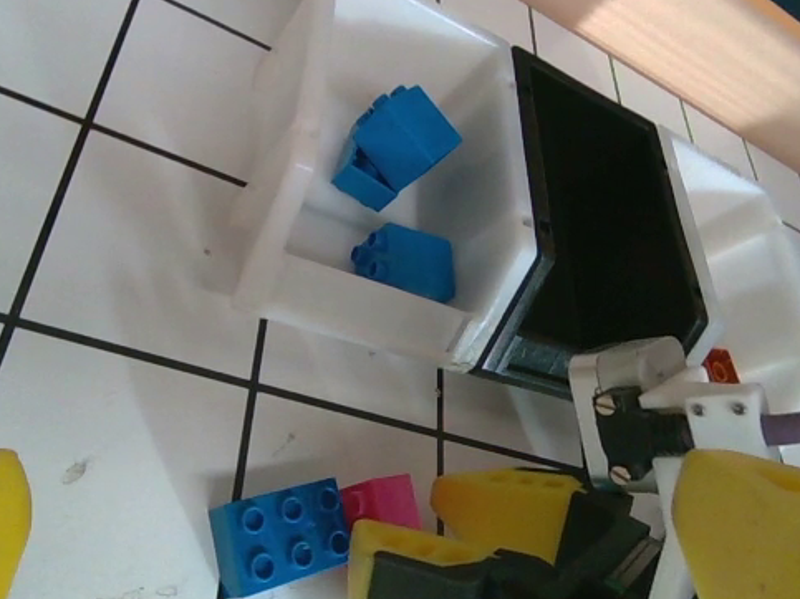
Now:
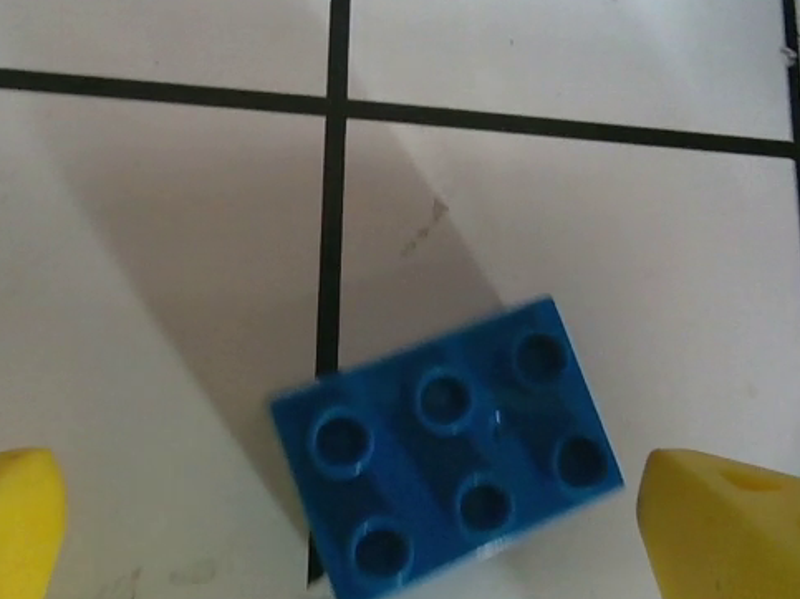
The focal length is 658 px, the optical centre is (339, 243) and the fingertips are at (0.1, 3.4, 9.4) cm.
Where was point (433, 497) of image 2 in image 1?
[284, 550]
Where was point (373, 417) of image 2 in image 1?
[265, 513]
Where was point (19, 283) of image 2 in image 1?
[110, 443]
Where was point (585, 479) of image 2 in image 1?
[340, 550]
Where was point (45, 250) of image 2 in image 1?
[124, 429]
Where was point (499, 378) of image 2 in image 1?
[313, 505]
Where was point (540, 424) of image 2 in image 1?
[325, 526]
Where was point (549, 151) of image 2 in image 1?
[339, 418]
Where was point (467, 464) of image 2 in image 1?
[297, 537]
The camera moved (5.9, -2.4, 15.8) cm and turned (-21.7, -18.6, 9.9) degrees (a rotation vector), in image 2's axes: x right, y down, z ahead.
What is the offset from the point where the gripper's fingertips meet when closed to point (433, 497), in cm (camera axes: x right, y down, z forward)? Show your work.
Same point in image 1: (284, 550)
Lens distortion: small
Without the rotation = (284, 550) rotated by (21.7, 18.6, -9.9) degrees = (528, 272)
Disparity in y = 272 - 497 = -225 px
Pixels from centre = 272 - 243 = 29 px
Depth = (focal length · move down - pixels from centre · move ahead) / disparity = (658 · (-2.4) - 29 · 15.8) / (-225) = (-1579.2 - 458.2) / (-225) = -2037.4 / (-225) = 9.1 cm
Right of the camera = (x - centre x) · depth / focal length = (433 - 339) · 9.1 / 658 = 1.3 cm
Down from the camera = (y - centre y) · depth / focal length = (497 - 243) · 9.1 / 658 = 3.5 cm
From the fingertips = (right, down, depth) - fingertips = (1.3, 3.5, 9.1) - (0.1, 3.4, 9.4) = (1.2, 0.1, -0.3) cm
Between the fingers? yes
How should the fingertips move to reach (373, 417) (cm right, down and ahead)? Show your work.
Same point in image 1: (265, 513)
Lens distortion: small
Without the rotation = (265, 513) rotated by (21.7, 18.6, -9.9) degrees = (504, 242)
Disparity in y = 242 - 417 = -175 px
Pixels from centre = 242 - 243 = -1 px
Depth = (focal length · move down - pixels from centre · move ahead) / disparity = (658 · (-2.4) - (-1) · 15.8) / (-175) = (-1579.2 - (-15.8)) / (-175) = -1563.4 / (-175) = 8.9 cm
Right of the camera = (x - centre x) · depth / focal length = (373 - 339) · 8.9 / 658 = 0.5 cm
Down from the camera = (y - centre y) · depth / focal length = (417 - 243) · 8.9 / 658 = 2.4 cm
From the fingertips = (right, down, depth) - fingertips = (0.5, 2.4, 8.9) - (0.1, 3.4, 9.4) = (0.4, -1.0, -0.5) cm
Between the fingers? maybe
